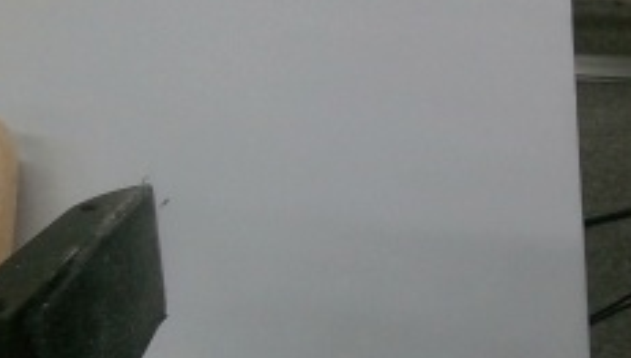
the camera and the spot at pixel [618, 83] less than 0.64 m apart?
nope
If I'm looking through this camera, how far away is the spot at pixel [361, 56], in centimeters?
22.2
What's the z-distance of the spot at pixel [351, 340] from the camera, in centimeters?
13.9
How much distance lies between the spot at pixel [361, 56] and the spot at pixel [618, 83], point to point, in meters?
1.007
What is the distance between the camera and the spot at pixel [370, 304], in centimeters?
14.4
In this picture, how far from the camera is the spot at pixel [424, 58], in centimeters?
21.3
